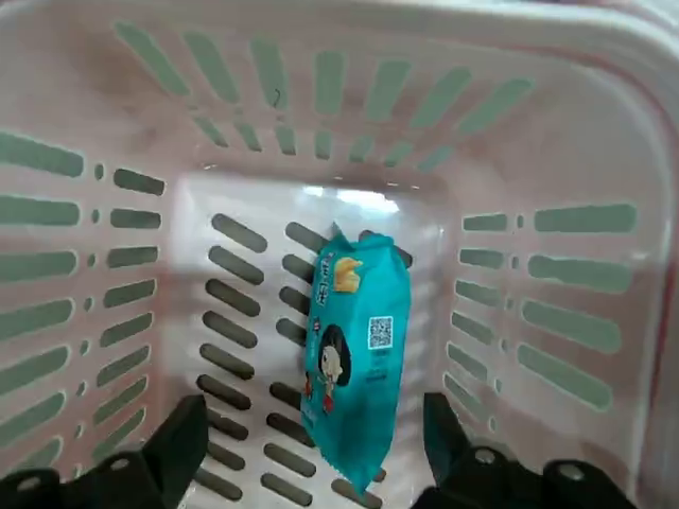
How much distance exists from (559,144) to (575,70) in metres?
0.034

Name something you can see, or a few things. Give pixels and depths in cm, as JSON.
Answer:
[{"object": "teal packet", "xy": [355, 350], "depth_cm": 18.5}, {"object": "pink basket", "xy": [553, 138], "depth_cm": 12.5}]

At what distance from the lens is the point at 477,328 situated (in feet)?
0.620

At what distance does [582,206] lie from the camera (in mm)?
127

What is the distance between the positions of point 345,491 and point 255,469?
0.055 m

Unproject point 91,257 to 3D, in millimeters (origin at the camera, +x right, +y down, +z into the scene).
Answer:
(-93, 0, 152)

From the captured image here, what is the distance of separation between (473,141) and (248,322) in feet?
0.496

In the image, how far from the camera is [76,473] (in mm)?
159

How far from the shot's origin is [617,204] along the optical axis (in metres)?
0.114

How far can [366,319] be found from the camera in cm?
18.5

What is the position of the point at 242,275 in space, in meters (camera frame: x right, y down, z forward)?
(-0.055, 0.011, 0.229)

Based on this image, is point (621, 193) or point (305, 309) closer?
point (621, 193)

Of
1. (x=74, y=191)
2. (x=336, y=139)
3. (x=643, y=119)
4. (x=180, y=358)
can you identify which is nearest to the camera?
(x=643, y=119)

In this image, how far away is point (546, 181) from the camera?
5.57 inches

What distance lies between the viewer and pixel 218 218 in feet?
0.742

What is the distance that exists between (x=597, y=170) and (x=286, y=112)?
0.330 feet

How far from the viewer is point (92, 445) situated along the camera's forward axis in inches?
6.62

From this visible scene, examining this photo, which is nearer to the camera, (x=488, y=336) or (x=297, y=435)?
(x=488, y=336)
